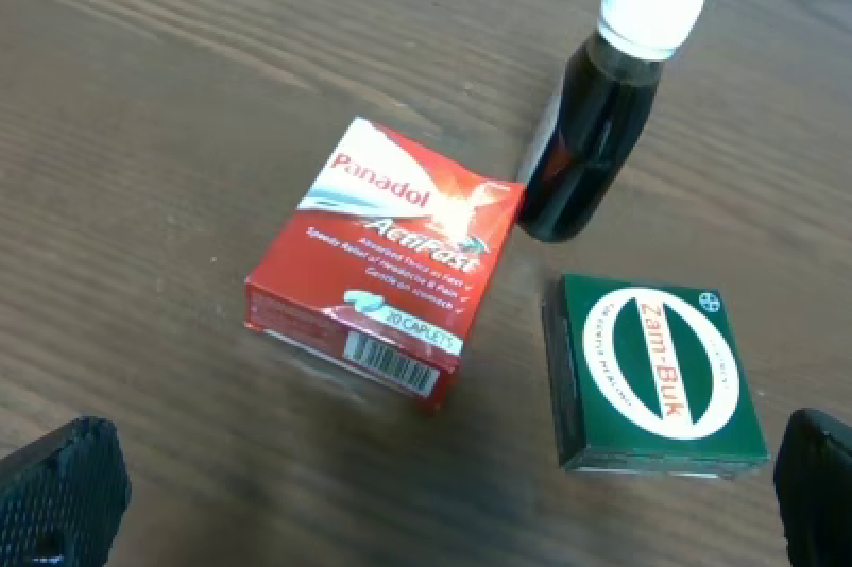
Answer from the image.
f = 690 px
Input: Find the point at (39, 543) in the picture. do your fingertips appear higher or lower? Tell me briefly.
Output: In the picture, the fingertips appear higher than the point at (39, 543).
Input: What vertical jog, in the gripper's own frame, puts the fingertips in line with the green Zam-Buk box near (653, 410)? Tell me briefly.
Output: Go 0.083 meters down.
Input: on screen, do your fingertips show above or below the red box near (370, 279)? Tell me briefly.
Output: The fingertips appear below the red box near (370, 279) in the image.
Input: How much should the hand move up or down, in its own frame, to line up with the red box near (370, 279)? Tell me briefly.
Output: It's 0.047 meters down in the gripper's frame.
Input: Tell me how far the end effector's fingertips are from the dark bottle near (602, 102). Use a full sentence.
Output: The dark bottle near (602, 102) lies roughly 0.170 meters from the fingertips.
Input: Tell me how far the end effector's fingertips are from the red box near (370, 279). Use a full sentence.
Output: The red box near (370, 279) lies roughly 0.130 meters from the fingertips.
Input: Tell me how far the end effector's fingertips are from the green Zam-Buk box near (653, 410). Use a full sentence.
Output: The green Zam-Buk box near (653, 410) lies roughly 0.147 meters from the fingertips.
